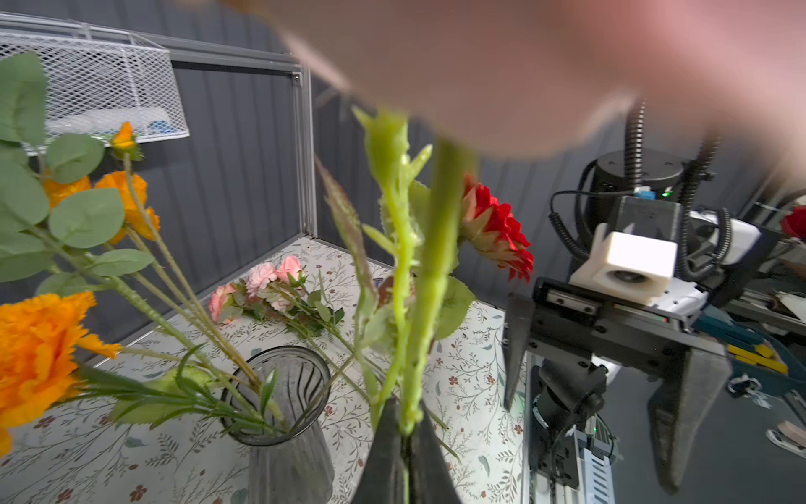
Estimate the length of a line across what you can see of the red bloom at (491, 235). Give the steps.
Real size ≈ 3.6 cm
Opposite edges: (478, 251), (511, 212)
Size in the image = √((511 − 478)² + (251 − 212)²) = 51 px
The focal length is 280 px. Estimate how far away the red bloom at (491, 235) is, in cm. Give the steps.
Distance = focal length × real size ÷ size in the image = 280 × 3.6 ÷ 51 = 19.8 cm
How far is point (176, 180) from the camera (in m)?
0.554
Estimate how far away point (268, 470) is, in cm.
28.2
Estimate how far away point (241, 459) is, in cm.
40.0
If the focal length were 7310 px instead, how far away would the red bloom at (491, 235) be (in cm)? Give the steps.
Distance = focal length × real size ÷ size in the image = 7310 × 3.6 ÷ 51 = 516.0 cm
